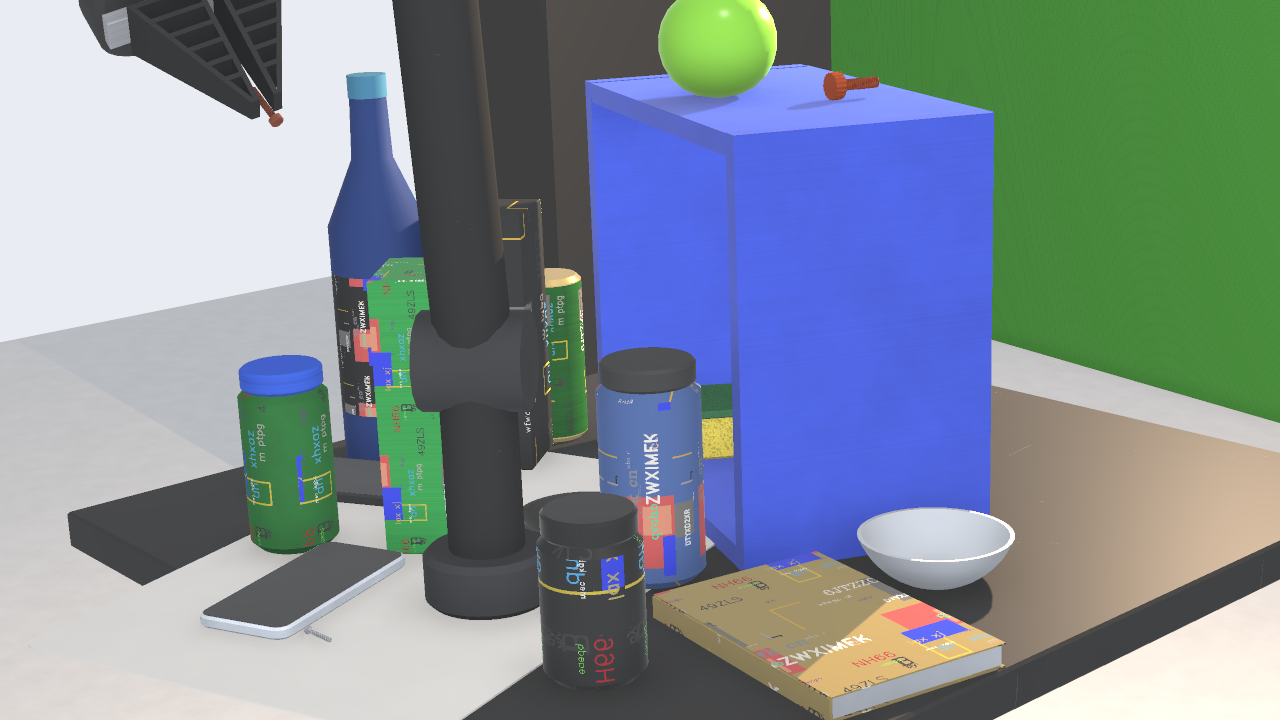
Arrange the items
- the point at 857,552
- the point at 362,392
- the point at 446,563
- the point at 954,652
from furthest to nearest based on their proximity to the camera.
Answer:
the point at 362,392, the point at 857,552, the point at 446,563, the point at 954,652

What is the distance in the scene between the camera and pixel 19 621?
3.637 metres

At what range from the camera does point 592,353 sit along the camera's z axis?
3.301 meters

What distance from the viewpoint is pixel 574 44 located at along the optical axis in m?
3.159

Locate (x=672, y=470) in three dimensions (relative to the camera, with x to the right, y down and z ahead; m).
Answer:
(0.021, 0.070, 1.218)

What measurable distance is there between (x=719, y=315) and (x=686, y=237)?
71 mm

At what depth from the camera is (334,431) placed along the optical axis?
4.746 metres

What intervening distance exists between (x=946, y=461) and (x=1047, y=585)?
0.113 metres

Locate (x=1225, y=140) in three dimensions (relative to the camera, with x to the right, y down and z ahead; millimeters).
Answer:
(1371, -514, 4520)

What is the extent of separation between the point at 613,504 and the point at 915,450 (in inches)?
10.61

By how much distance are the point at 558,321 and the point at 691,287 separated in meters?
0.110

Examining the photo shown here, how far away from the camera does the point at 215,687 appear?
1122mm

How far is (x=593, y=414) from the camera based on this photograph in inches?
64.12

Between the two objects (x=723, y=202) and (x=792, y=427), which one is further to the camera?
(x=723, y=202)

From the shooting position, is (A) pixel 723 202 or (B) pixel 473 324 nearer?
(B) pixel 473 324

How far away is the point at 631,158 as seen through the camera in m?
1.498

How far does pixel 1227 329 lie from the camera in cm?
461.2
